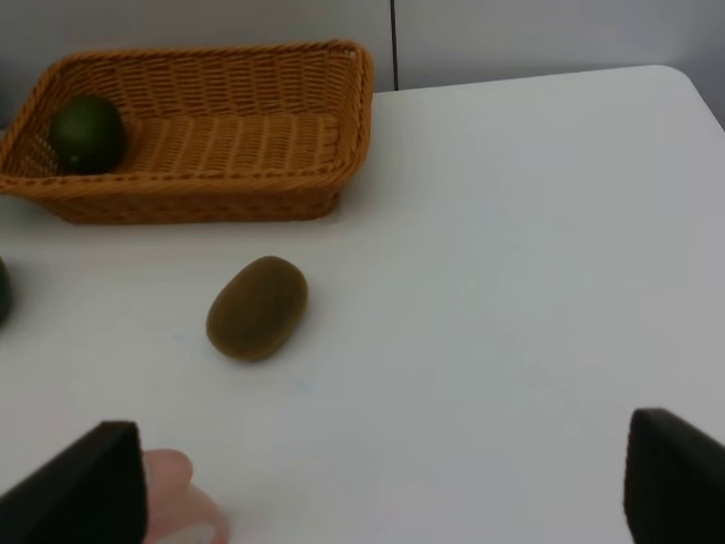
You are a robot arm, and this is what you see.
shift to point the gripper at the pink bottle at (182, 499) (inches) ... left: 3.4, then down: 6.4
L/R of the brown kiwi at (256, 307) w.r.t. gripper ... left
